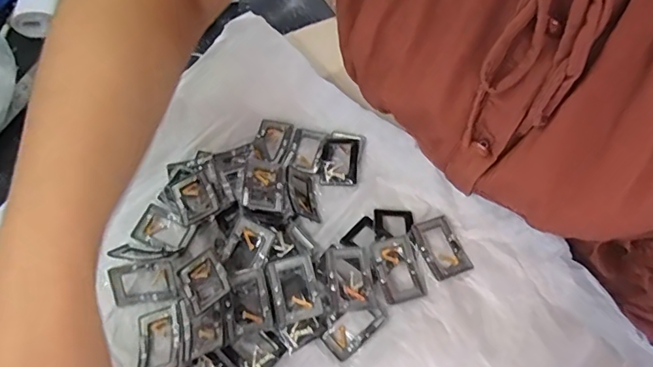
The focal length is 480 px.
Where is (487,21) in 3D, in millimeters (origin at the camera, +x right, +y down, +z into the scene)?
(76, -77, 221)

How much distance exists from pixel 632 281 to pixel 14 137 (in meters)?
0.541

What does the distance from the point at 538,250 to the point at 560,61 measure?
162 mm

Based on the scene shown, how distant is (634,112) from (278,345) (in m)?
0.228

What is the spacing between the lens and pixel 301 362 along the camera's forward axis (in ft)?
0.976

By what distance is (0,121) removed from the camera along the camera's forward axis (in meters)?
0.437

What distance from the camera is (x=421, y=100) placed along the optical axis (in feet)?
0.895

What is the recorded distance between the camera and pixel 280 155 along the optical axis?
0.388 m

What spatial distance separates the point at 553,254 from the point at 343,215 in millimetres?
145

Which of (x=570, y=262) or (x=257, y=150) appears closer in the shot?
(x=570, y=262)

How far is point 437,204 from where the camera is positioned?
0.353m

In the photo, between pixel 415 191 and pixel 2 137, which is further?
pixel 2 137

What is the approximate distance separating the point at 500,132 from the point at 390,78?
0.076 meters

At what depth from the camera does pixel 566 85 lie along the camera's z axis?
0.674 ft

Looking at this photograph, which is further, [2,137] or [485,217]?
[2,137]

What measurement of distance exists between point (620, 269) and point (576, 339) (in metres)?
0.109

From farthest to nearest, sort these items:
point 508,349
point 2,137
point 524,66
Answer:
point 2,137, point 508,349, point 524,66

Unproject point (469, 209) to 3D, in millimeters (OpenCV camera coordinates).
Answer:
(104, 19, 349)

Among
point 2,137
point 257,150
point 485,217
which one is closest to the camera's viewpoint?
point 485,217

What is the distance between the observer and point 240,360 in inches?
11.82

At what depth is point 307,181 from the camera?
14.50 inches

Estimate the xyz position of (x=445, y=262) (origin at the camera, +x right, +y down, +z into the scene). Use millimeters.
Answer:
(81, 54, 327)

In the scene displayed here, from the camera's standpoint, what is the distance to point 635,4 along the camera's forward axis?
17.7 centimetres
